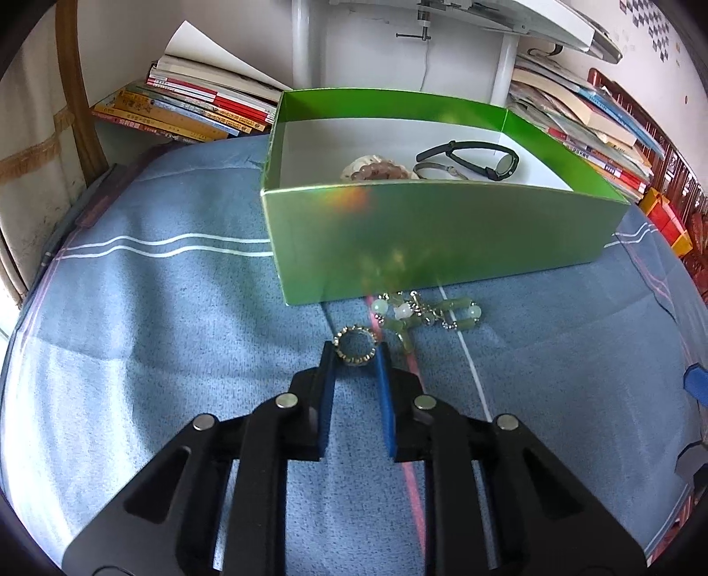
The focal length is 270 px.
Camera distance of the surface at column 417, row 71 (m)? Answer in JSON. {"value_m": 0.377}
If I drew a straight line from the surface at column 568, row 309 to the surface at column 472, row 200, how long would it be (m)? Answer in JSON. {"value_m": 0.125}
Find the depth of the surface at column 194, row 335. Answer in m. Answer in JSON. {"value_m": 0.130}
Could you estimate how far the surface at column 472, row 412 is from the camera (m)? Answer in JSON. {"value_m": 0.111}
